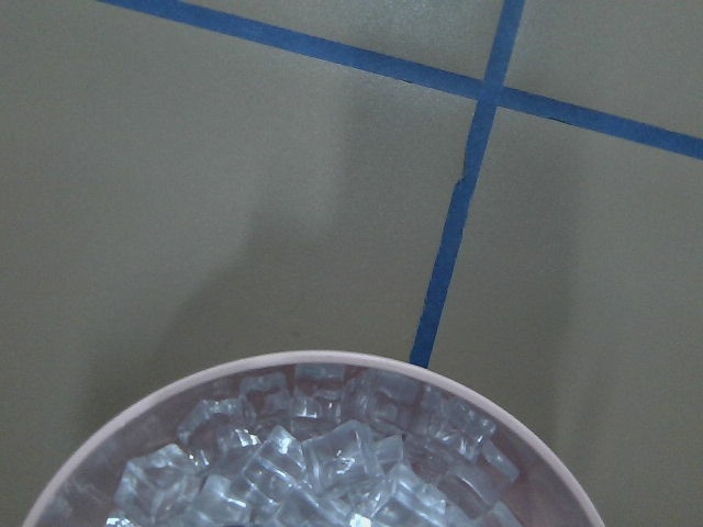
Operator: Estimate the camera's range to point [175, 370]. Roughly is fine.
Robot: 10 inches
Operator: I need to know: is point [282, 103] nearer the camera than point [455, 459] is? Yes or no?
Robot: No
Operator: Point [336, 71] and point [661, 450]: distance? Roughly is fine.
Robot: 10 inches
